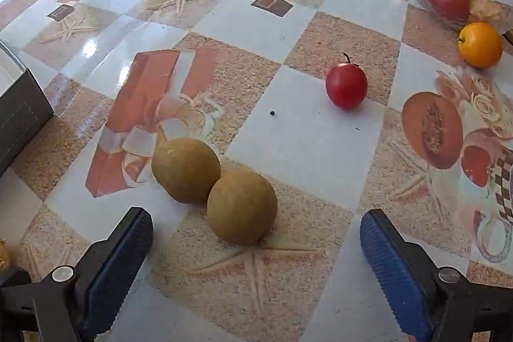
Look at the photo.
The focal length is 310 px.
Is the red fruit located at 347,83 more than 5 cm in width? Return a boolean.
false
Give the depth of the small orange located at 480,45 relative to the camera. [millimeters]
Roughly 164 mm.
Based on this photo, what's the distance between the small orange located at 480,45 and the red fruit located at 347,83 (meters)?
roughly 0.117 m
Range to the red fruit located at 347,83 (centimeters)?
I'd say 14.3 cm.
